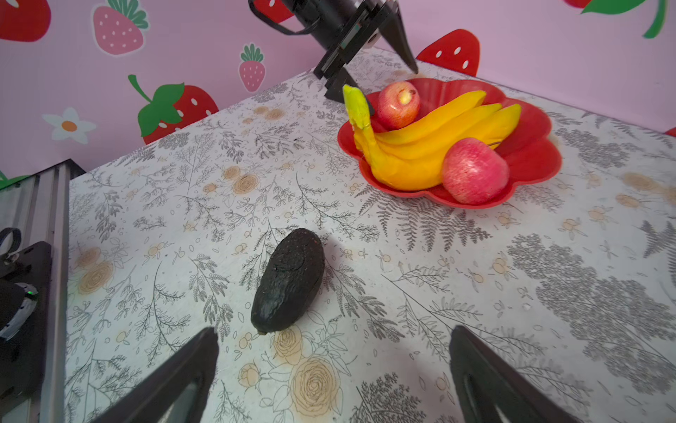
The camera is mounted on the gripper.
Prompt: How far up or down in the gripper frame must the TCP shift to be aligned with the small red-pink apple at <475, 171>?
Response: up: 1.5 cm

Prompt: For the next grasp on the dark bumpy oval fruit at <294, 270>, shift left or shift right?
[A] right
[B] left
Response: B

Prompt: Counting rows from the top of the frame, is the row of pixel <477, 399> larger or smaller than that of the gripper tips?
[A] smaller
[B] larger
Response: B

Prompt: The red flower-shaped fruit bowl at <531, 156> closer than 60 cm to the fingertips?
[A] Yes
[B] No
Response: A

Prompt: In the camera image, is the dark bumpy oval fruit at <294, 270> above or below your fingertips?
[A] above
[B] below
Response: A

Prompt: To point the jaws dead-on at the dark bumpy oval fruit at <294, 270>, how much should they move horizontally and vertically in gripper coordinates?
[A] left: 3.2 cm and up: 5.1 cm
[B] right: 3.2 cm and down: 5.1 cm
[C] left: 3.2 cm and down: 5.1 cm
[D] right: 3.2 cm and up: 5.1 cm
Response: C

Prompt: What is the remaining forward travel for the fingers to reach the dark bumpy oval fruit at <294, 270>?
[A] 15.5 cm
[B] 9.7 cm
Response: B

